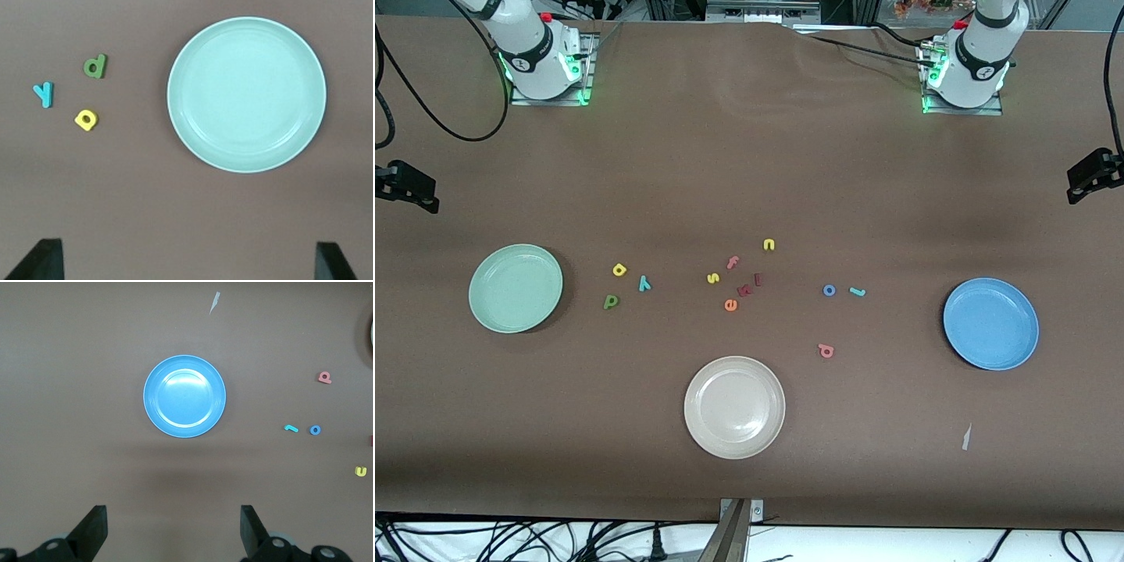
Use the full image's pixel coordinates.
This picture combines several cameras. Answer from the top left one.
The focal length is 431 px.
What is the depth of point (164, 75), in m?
0.56
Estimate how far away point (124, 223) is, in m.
0.60
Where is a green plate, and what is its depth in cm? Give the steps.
Pixel: (246, 95)
Edge pixels: (166, 95), (326, 95)
Apparent span = 326 - 166 = 160 px
Real span: about 20.1 cm
Distance from the camera = focal length * real span / apparent span = 431 * 20.1 / 160 = 54.1 cm
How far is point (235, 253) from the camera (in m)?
0.60
